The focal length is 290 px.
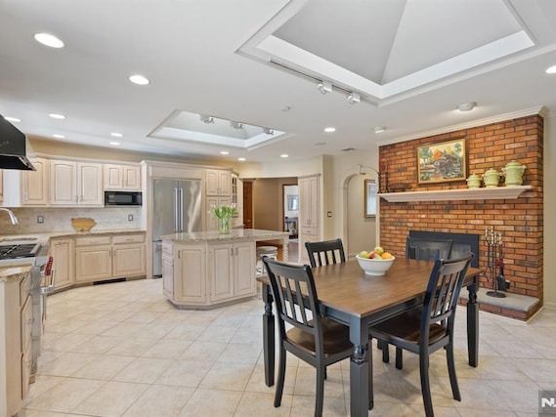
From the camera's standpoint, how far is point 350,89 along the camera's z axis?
279 centimetres

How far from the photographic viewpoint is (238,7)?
165cm

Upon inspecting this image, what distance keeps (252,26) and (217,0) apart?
0.92 feet

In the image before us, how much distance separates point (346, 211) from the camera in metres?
6.22

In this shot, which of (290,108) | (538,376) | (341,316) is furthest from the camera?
(290,108)

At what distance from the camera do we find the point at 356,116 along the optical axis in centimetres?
358

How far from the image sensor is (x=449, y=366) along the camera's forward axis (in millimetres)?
1883

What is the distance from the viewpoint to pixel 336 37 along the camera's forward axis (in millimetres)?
2405

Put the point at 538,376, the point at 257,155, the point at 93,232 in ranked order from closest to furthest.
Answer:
1. the point at 538,376
2. the point at 93,232
3. the point at 257,155

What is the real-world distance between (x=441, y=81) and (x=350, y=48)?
899 mm

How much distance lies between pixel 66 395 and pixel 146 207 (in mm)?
3514

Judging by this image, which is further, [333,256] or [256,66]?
[333,256]

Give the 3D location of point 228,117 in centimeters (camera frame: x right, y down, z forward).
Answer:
(-62, -113, 368)

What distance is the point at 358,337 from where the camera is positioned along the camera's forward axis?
1.46m

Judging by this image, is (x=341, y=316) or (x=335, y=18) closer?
(x=341, y=316)

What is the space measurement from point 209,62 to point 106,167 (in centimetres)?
382

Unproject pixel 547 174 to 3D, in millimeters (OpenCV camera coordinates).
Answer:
(3240, -411, 3397)

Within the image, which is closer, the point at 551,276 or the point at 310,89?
the point at 310,89

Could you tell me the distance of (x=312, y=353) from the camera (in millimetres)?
1679

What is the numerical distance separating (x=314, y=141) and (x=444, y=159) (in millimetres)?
1998

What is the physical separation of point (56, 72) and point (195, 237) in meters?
2.11

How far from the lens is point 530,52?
214 centimetres

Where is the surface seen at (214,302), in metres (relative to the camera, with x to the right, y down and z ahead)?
(-0.79, 1.17, 3.69)
